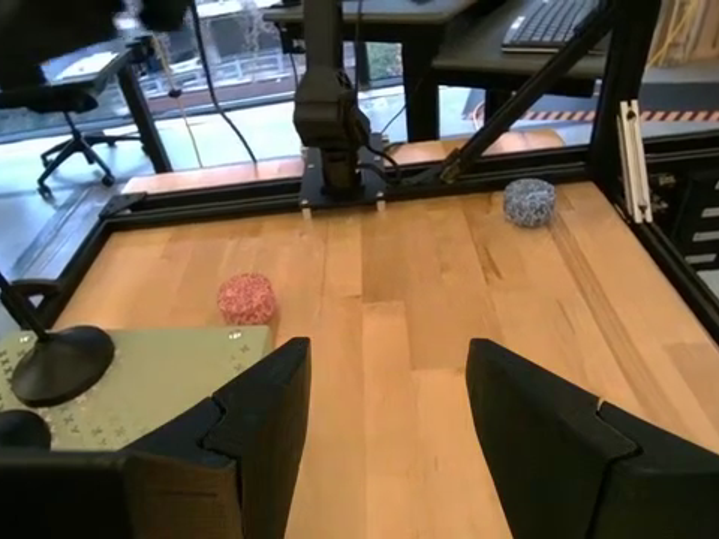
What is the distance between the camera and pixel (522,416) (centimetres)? 8.0 cm
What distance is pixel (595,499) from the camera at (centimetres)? 6.1 cm
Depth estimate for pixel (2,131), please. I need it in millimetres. 3409 mm
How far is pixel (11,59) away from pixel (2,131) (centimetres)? 409.4 cm
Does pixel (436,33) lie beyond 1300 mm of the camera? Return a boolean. False
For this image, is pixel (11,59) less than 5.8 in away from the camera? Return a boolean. False
